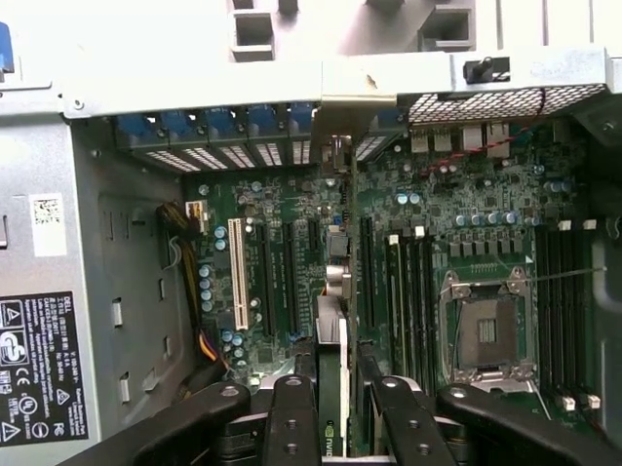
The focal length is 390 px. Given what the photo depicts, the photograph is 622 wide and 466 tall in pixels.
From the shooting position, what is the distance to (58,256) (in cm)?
16.0

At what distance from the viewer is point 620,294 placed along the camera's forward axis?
29.4 centimetres

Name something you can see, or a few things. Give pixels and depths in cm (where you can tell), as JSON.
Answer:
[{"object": "CPU socket", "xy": [486, 330], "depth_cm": 31.3}, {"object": "gpu", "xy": [331, 422]}]

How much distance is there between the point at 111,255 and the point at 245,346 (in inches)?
5.95

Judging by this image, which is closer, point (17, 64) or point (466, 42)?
point (17, 64)

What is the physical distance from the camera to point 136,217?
0.717 ft

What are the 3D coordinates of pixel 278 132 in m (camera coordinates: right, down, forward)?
(-0.017, -0.051, 0.197)

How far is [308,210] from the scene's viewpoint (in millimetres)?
307

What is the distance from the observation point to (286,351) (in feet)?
1.015

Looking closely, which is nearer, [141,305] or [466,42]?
[141,305]

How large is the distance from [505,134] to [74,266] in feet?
0.931

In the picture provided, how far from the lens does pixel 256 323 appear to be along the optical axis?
1.006ft

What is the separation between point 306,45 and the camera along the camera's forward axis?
318mm

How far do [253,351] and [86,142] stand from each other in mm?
201

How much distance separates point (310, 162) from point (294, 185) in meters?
0.024

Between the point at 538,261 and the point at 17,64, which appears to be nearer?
the point at 17,64

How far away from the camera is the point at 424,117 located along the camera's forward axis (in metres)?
0.259

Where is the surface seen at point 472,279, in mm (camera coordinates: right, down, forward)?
(132, 38, 312)
